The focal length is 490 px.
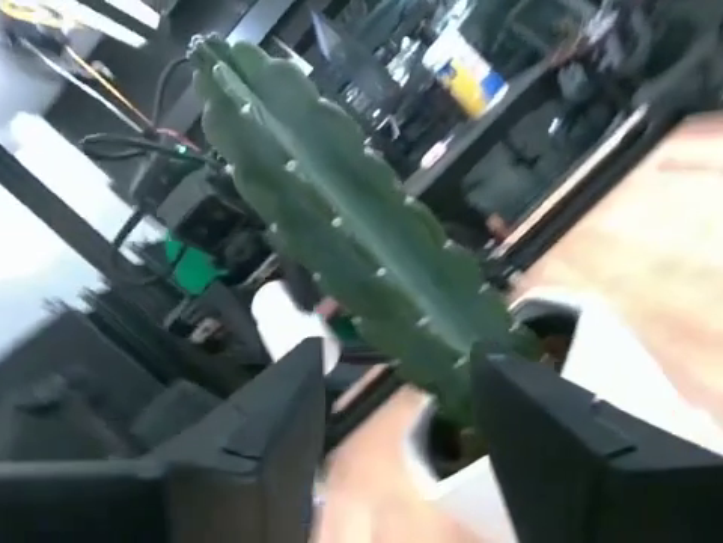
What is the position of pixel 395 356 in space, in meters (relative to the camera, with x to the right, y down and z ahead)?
(0.018, 0.044, 0.251)

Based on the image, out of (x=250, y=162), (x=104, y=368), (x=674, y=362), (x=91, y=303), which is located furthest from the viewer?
(x=91, y=303)

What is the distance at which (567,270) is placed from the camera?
617 millimetres

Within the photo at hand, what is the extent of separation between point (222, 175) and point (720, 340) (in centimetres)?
39.1

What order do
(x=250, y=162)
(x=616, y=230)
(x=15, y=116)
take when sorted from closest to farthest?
(x=250, y=162) < (x=616, y=230) < (x=15, y=116)

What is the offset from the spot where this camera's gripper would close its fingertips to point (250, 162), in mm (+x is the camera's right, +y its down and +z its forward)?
(-62, -70, 119)

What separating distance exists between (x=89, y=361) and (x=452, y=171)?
2242 mm

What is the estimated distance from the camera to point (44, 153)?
11.377 feet

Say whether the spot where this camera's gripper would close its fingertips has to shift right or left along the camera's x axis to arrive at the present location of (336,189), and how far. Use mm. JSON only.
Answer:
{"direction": "left", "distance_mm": 22}

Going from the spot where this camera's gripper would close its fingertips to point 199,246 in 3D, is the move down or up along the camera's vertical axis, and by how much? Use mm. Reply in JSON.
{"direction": "up", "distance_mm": 38}

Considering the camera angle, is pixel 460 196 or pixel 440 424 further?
pixel 460 196

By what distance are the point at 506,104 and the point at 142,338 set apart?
2.442 m

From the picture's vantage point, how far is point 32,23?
2781 millimetres

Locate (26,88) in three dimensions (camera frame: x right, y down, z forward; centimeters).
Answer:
(-214.8, -117.2, 308.2)

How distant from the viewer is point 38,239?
287.2cm

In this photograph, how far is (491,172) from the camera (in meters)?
3.980

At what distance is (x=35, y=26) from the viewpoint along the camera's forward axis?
2.814 m

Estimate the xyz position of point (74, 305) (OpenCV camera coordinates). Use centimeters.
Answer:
(-162.0, 19.2, 272.7)

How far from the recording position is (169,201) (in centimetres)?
36.7

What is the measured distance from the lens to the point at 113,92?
3340 mm

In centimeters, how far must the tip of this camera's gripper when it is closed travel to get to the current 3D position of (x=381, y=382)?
71.1

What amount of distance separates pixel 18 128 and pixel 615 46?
386.0 centimetres

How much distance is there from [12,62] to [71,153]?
0.860m

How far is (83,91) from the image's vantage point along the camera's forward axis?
3393 mm

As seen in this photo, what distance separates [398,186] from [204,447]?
0.191m

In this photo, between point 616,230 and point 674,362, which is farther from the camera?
point 616,230

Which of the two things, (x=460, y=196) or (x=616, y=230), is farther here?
(x=460, y=196)
